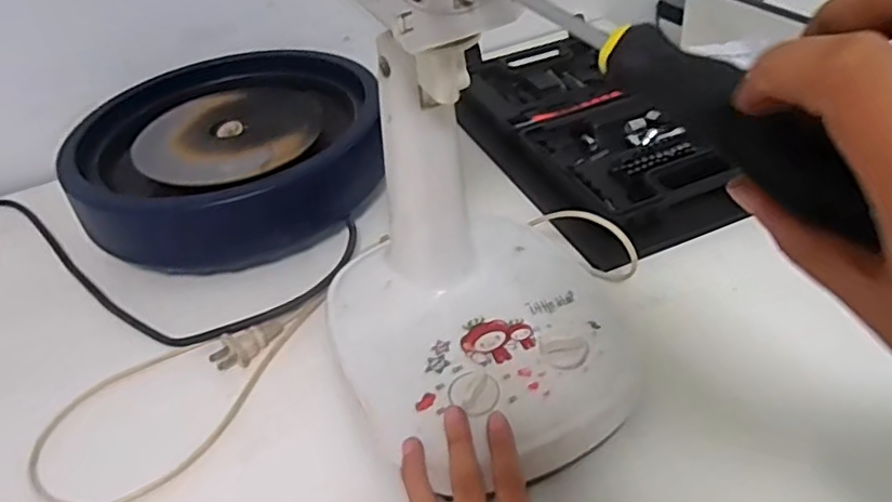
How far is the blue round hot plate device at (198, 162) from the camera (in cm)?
66.9
